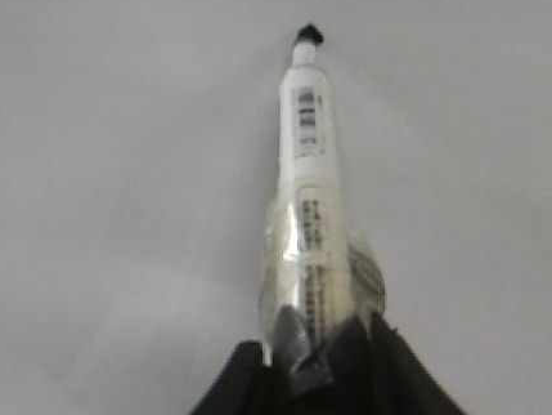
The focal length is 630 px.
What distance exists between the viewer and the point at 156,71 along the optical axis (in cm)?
20.8

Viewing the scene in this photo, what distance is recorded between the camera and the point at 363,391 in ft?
0.309

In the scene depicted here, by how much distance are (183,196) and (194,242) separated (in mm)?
17

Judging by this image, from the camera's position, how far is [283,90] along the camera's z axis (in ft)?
0.583

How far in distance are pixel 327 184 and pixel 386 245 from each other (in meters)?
0.059

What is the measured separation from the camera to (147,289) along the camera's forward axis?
231mm

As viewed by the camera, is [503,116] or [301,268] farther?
[503,116]

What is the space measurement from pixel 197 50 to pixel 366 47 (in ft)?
0.177

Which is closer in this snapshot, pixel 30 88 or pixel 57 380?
pixel 30 88

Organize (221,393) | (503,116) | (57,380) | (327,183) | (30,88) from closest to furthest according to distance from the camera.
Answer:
1. (221,393)
2. (327,183)
3. (503,116)
4. (30,88)
5. (57,380)

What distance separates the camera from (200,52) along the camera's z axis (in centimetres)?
20.6

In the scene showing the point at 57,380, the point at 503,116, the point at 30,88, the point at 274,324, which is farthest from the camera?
the point at 57,380

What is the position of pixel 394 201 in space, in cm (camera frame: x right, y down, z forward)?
(3.7, -0.2, 19.7)

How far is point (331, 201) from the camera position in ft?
0.479

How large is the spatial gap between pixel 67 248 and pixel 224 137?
74 millimetres

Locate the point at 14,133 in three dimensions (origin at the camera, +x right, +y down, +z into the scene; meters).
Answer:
(-0.090, -0.026, 0.227)

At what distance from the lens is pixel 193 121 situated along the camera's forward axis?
21.0 cm

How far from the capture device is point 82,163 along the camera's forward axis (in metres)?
0.223

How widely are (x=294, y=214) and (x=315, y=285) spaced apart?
0.022 m

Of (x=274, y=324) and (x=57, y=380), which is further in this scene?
(x=57, y=380)

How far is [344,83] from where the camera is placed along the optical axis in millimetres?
199

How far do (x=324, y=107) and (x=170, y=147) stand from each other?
0.065 m

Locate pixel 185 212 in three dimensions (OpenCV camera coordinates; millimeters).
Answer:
(-31, 2, 218)
